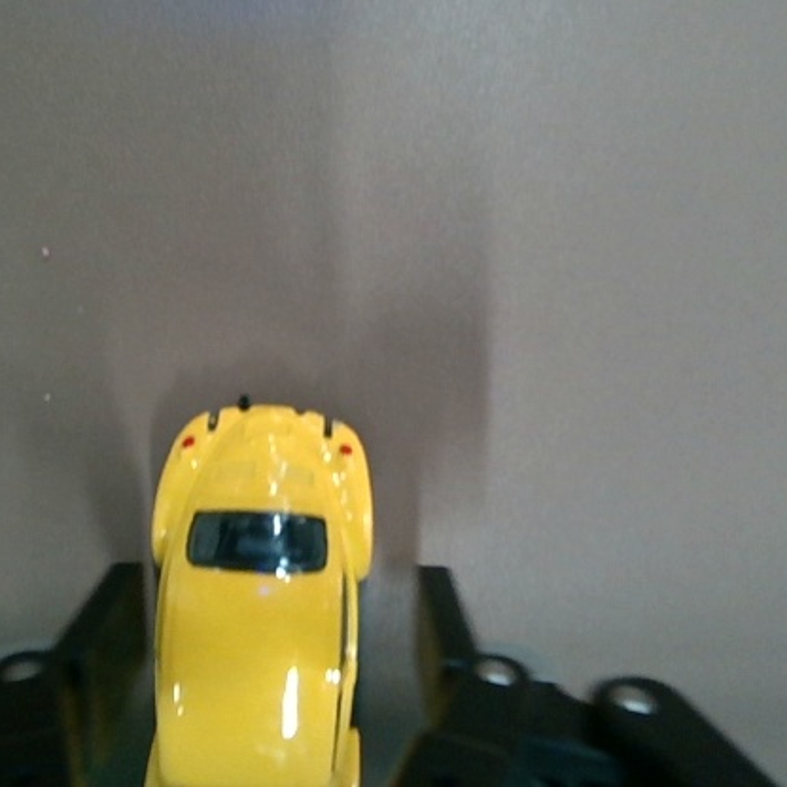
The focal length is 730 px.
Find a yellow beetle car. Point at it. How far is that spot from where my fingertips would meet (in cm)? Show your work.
Where the fingertips would meet: pixel (285, 602), depth ~ 16.4 cm
Yellow beetle car: pixel (263, 494), depth ~ 14.3 cm
Forward = object depth - fingertip depth = 14.3 - 16.4 = -2.1 cm
Right of the fingertips ~ -0.3 cm
Down from the fingertips ~ -2.9 cm
Distance = sqrt(forward**2 + right**2 + down**2) = sqrt((-2.1)**2 + (-0.3)**2 + (-2.9)**2) = 3.6 cm
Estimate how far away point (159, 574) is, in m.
0.15
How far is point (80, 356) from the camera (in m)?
0.17
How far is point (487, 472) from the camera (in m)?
0.17
